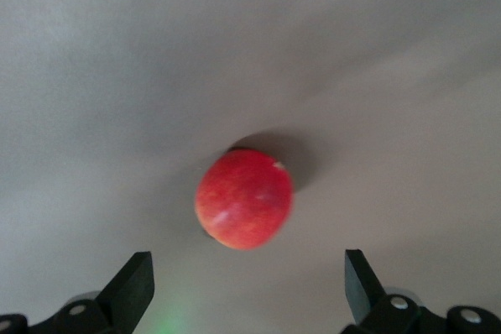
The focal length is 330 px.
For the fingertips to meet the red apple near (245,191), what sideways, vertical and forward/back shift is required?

left: 7 millimeters, up: 12 millimeters, forward: 74 millimeters

